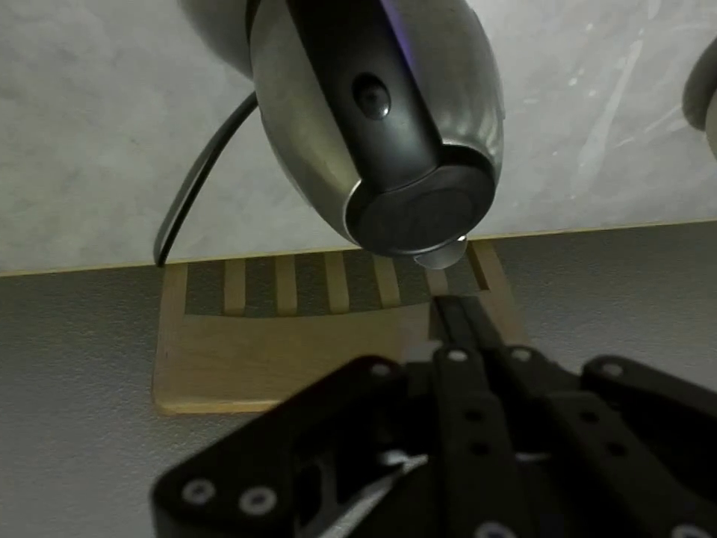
Say the depth of the spot at (668,176). Use metres. -> 0.635
Tell me the distance from the viewpoint to the spot at (402,304). Use metres. -> 0.616
How much is the distance from the spot at (463,101) to the small round button seen at (372,98) (metres)? -> 0.056
